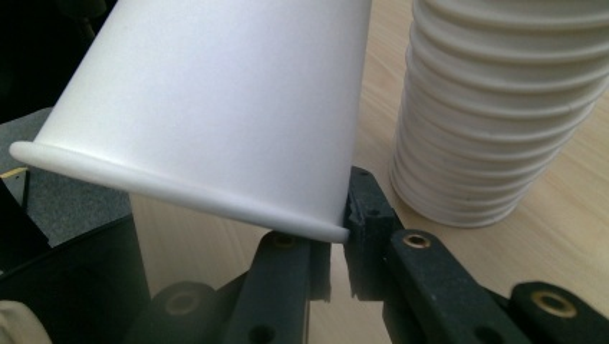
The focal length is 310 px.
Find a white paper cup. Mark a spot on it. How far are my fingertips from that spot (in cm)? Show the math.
Where the fingertips would meet: at (328, 195), depth: about 11.2 cm
White paper cup: at (201, 121), depth: about 6.7 cm
Forward = object depth - fingertip depth = 6.7 - 11.2 = -4.5 cm
Right of the fingertips: about -3.1 cm
Down from the fingertips: about -1.9 cm
Distance = sqrt(forward^2 + right^2 + down^2) = sqrt((-4.5)^2 + (-3.1)^2 + (-1.9)^2) = 5.8 cm
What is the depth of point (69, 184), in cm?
130.0
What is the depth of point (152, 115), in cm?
6.5
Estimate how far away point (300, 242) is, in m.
0.072
